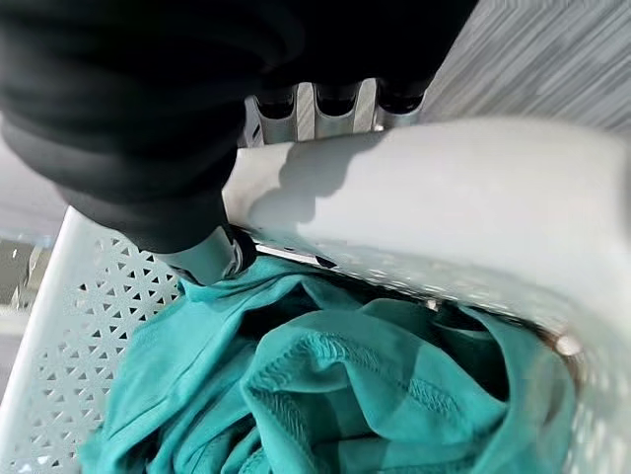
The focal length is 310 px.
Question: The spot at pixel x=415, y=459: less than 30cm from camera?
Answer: Yep.

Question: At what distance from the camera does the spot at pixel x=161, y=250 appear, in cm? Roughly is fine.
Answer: Approximately 8cm.

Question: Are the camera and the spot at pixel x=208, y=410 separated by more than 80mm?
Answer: Yep.

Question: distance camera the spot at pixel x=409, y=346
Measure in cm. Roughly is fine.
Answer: Close to 11cm.

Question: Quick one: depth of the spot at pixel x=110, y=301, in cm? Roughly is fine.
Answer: It's 18cm away.

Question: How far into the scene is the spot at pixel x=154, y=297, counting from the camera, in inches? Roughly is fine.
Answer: I'd say 7in.

